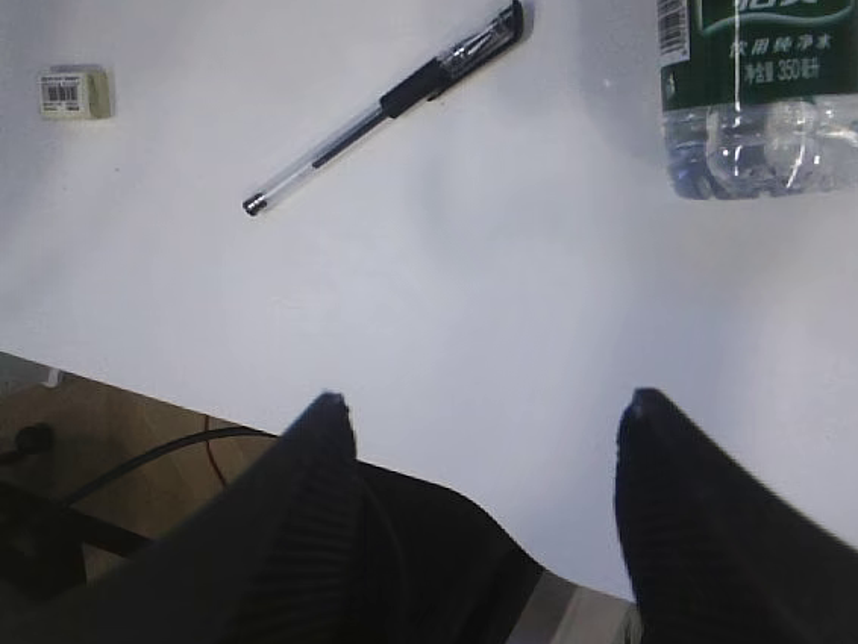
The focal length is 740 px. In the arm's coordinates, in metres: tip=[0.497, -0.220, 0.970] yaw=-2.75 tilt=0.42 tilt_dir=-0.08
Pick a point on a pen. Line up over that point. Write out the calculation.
Pen: at (479, 49)
Going straight down, the gripper lands at: (644, 222)
Gap right in the picture ≈ -0.065 m
Gap up in the picture ≈ 0.063 m
Picture right, in the arm's axes = (cos(yaw), sin(yaw)) = (cos(-2.75), sin(-2.75)) = (-0.924, -0.382)
Picture up, in the arm's axes = (-sin(yaw), cos(yaw)) = (0.382, -0.924)
Move = gap right × picture right + gap up × picture up = -0.065 × (-0.924, -0.382) + 0.063 × (0.382, -0.924) = (0.084, -0.033) m
Goal = tip + move = (0.497, -0.220) + (0.084, -0.033) = (0.581, -0.253) m
Distance to move = √(0.084² + (-0.033)²) = 0.090 m
Lined up before moving (within 0.02 m)? 0.090 ≥ 0.02, so no
